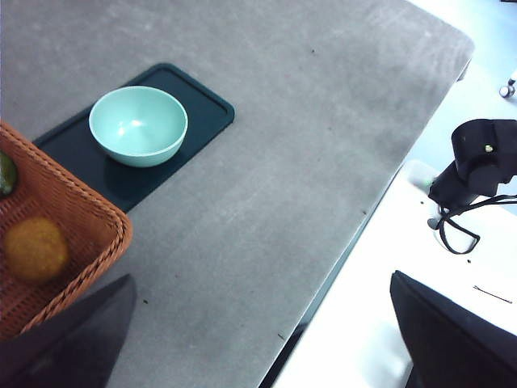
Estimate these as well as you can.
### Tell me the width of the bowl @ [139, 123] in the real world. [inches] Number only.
4.9

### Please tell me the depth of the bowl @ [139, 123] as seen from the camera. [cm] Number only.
53.8

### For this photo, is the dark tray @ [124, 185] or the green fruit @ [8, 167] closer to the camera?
green fruit

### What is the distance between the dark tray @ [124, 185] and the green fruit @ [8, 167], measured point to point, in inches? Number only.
5.0

